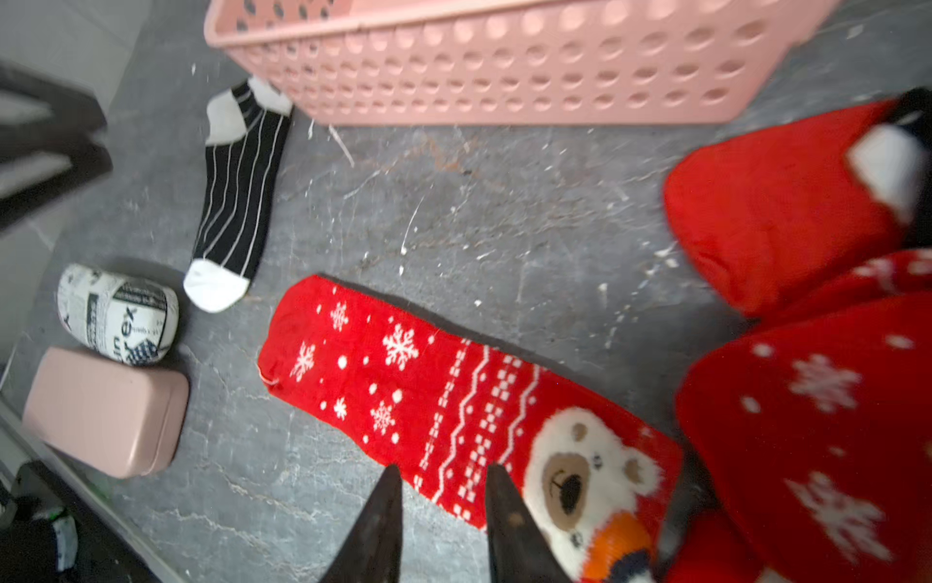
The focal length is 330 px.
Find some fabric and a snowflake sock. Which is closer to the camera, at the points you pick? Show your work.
Fabric: pixel (774, 217), depth ≈ 13.7 cm
Snowflake sock: pixel (444, 407), depth ≈ 16.9 cm
Compare the depths: 13.7 < 16.9
Answer: fabric
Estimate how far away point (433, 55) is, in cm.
15.6
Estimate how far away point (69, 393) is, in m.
0.25
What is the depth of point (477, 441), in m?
0.16
